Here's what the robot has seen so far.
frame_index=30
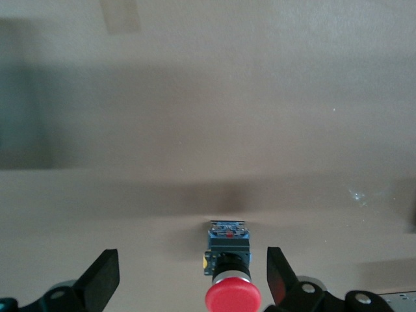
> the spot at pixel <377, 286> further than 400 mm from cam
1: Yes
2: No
2
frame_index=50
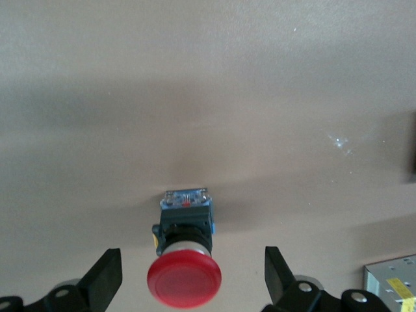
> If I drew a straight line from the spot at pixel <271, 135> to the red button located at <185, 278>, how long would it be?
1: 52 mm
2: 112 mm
2
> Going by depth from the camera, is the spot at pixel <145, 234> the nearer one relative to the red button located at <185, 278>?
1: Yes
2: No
2
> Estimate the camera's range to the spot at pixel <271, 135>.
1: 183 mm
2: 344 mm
1
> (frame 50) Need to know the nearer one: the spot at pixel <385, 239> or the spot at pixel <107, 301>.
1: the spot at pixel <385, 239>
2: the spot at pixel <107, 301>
2
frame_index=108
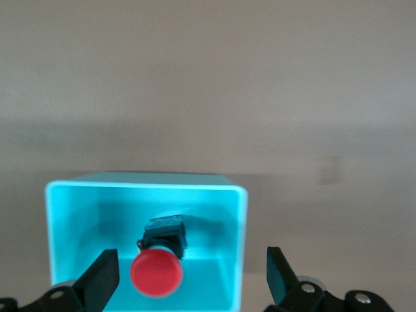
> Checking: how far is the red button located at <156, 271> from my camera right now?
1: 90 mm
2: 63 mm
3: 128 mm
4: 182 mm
4
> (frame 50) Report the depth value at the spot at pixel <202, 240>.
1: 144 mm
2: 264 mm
1
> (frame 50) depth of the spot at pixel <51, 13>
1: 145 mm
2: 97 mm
1
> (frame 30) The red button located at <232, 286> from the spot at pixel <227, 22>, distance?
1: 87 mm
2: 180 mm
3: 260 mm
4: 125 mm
2
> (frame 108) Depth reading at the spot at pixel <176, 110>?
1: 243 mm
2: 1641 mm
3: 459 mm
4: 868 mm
1
